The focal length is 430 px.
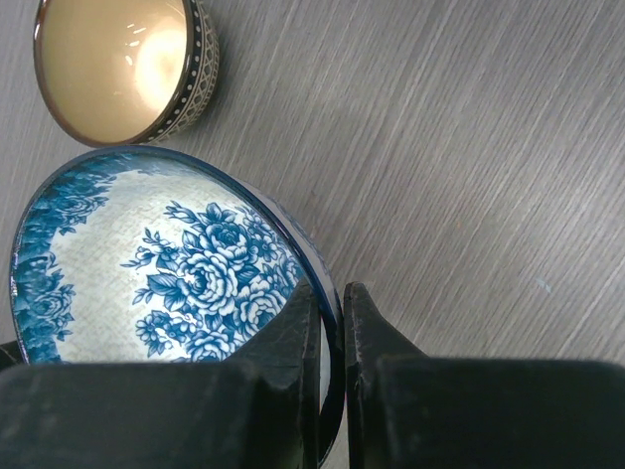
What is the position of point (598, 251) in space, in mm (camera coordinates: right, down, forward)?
(143, 9, 203)

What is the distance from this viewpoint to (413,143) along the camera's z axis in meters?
0.237

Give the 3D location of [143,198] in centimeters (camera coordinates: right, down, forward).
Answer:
(-5.8, -1.2, 15.3)

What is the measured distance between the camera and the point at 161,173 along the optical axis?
0.140 metres

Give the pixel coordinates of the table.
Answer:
(524, 144)

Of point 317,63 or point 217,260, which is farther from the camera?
point 317,63

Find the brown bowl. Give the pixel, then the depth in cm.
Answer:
[120, 56], 28.0 cm

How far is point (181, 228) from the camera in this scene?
163 mm

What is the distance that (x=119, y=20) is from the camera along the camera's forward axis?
0.273 m

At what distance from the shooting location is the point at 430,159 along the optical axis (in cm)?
23.4

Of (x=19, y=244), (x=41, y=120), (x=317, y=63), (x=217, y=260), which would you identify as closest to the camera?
(x=19, y=244)

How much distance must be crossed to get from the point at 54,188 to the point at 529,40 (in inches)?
8.63

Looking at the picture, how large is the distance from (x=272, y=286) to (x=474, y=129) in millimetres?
140

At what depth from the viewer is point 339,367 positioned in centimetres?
10.7

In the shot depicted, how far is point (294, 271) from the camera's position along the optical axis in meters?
0.153

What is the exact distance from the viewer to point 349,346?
8.9 centimetres

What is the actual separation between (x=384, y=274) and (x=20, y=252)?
172 millimetres

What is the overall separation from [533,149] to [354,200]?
100 mm

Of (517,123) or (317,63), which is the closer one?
(517,123)
